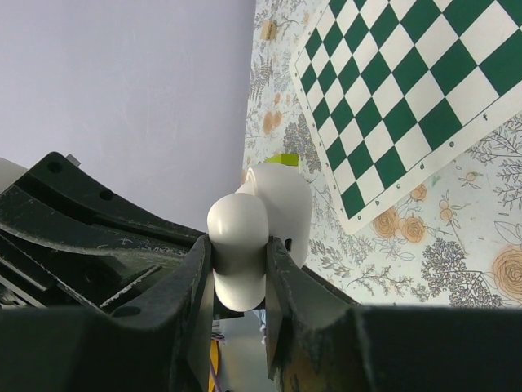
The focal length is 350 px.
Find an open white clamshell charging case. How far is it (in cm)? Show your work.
Pixel: (276, 205)
Opposite edges: (259, 164), (259, 303)
Span in the image = 303 - 164 = 139 px
Actual span ≈ 5.9 cm
Distance = focal length × actual span / span in the image = 350 × 5.9 / 139 = 14.9 cm
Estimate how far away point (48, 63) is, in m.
0.732
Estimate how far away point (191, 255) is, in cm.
12.0
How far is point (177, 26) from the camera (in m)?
0.805
